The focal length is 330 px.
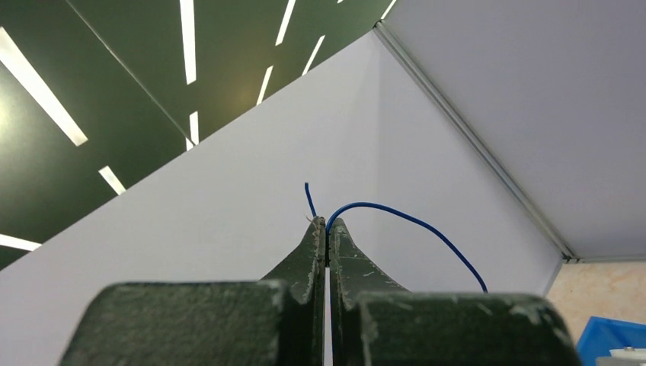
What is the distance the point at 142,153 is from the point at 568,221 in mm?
3004

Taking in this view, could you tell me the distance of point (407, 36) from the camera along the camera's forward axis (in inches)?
39.35

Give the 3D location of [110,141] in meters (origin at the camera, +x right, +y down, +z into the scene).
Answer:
(-1.655, -0.316, 2.481)

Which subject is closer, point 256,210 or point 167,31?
point 256,210

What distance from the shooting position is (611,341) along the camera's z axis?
642mm

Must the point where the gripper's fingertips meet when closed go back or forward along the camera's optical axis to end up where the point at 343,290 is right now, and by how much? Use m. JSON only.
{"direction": "back", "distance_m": 0.076}

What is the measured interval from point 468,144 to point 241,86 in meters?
2.67

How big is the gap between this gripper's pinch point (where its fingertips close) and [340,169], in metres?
0.72

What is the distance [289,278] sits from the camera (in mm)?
84

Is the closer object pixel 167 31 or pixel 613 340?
pixel 613 340

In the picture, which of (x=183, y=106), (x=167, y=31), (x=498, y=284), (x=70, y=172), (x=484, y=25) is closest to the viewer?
(x=484, y=25)

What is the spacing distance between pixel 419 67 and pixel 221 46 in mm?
2109

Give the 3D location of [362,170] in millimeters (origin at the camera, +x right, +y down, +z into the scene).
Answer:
(94, -34, 893)

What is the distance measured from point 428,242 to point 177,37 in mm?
2247

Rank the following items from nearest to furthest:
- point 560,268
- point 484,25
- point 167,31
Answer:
point 484,25
point 560,268
point 167,31

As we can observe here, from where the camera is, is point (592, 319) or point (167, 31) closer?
point (592, 319)

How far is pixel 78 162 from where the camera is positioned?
2396 millimetres

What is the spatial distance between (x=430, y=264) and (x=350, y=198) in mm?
282

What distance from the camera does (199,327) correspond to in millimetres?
33

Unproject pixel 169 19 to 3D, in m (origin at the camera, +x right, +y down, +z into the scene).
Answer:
(-1.043, -1.072, 2.138)

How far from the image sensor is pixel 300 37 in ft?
10.87

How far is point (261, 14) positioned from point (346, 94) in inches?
85.46

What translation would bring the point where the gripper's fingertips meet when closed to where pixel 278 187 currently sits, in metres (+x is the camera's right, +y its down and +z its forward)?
(-0.121, -0.007, 0.651)

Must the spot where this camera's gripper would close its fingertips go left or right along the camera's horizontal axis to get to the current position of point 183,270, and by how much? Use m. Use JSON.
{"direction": "left", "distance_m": 0.304}

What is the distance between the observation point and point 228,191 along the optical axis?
0.76 meters

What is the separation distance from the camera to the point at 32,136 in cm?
200.6

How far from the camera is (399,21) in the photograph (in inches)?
38.89
